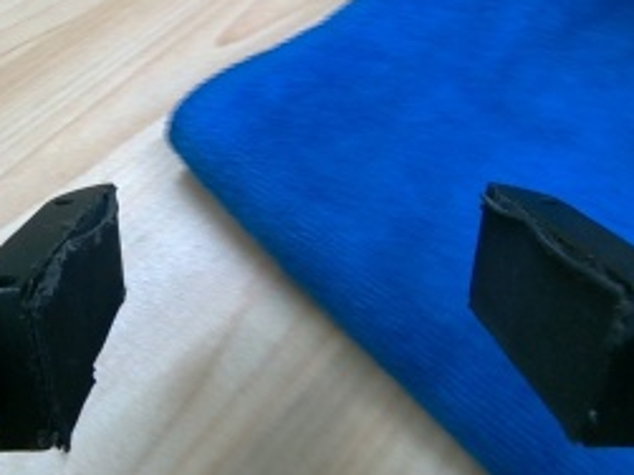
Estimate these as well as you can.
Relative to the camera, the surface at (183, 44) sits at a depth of 16.7 cm.
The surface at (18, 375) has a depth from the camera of 6.8 cm.
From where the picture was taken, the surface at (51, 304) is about 7.0 cm away.
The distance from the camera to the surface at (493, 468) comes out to 12.1 cm.
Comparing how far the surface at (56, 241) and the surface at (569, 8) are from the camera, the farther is the surface at (569, 8).
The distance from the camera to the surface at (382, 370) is 13.1 cm.
